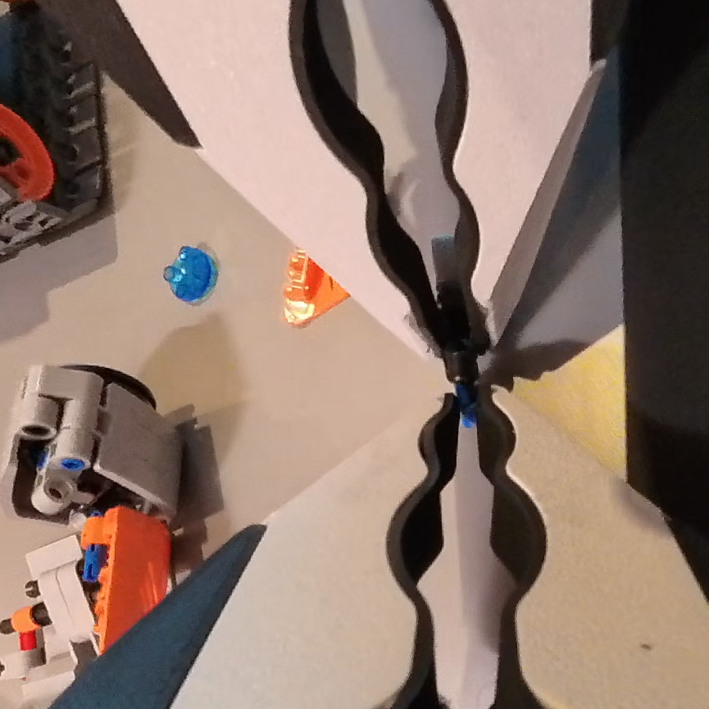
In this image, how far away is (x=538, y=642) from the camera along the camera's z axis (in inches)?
2.71

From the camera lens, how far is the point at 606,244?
149 millimetres

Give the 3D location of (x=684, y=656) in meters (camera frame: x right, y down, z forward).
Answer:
(0.037, 0.034, 0.064)

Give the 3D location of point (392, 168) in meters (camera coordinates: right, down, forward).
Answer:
(0.013, -0.046, 0.185)

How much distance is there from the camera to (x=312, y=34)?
0.358ft

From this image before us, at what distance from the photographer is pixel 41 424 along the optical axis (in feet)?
0.54

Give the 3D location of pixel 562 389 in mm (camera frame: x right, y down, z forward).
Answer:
(49, 9, 146)

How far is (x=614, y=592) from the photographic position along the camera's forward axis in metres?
0.07

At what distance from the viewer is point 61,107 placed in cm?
25.5

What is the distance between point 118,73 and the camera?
107 mm

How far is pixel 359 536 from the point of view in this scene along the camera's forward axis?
91 mm

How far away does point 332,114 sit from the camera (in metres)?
0.11
